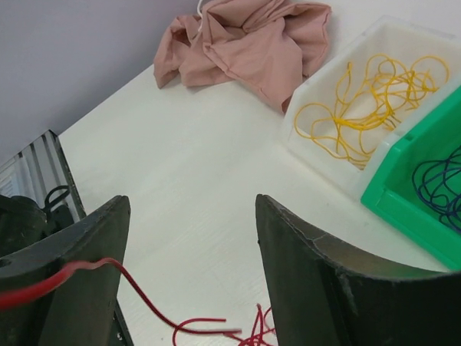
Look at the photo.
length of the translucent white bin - 0.19 m
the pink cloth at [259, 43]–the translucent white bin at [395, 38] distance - 0.19 m
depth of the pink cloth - 0.50 m
